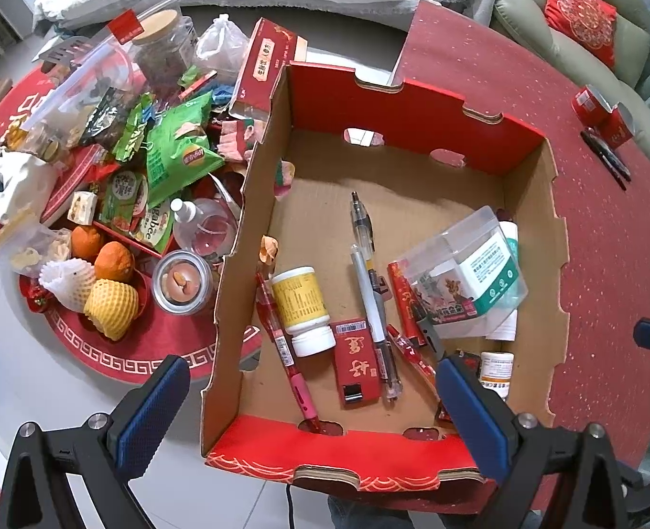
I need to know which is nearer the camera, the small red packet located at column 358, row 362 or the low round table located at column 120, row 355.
small red packet
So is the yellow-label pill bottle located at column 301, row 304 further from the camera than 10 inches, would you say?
no
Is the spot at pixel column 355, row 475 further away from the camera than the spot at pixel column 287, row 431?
no
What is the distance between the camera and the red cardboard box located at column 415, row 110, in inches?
8.7
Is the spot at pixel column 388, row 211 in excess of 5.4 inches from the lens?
yes
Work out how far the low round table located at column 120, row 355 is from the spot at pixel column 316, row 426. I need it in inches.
15.6
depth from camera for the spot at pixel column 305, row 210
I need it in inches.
10.1
